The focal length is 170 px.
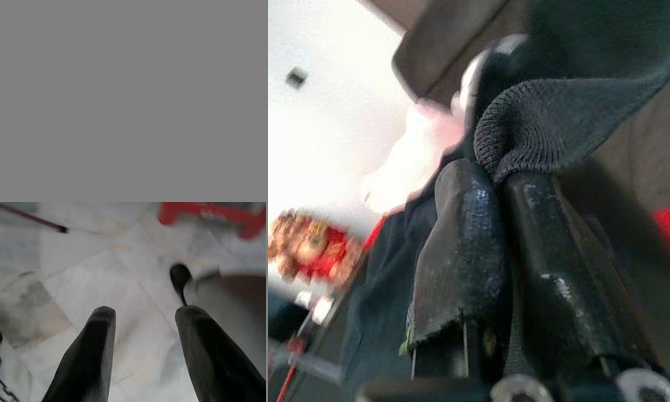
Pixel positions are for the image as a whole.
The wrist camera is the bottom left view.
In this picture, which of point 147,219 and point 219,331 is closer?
point 219,331

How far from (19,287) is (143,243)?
54.7 centimetres

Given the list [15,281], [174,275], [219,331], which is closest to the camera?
[219,331]

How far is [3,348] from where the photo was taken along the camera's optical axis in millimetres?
743

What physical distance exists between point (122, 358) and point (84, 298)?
0.904 ft

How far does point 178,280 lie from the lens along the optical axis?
604 millimetres

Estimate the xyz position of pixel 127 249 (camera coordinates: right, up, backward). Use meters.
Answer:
(-0.031, 0.204, -0.625)

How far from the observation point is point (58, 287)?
0.671m

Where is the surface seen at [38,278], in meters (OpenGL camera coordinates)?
(-0.397, 0.106, -0.684)

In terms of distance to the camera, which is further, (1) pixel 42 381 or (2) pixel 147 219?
(1) pixel 42 381

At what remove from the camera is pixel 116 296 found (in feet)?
2.111

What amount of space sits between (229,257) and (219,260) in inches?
1.36

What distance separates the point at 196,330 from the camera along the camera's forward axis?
73 millimetres

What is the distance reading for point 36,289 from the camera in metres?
0.688

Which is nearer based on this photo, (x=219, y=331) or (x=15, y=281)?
(x=219, y=331)

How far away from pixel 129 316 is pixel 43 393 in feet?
1.678

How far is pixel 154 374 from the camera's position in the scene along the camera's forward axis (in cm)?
64.5

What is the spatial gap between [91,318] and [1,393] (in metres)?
0.991

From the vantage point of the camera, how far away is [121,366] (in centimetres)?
66.2

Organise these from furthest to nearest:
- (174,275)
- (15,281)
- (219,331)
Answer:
(15,281), (174,275), (219,331)

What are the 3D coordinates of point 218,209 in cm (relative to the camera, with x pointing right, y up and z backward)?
(22.5, 26.1, -45.8)

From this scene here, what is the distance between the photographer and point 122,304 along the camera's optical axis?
2.110 feet

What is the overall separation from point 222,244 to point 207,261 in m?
0.073
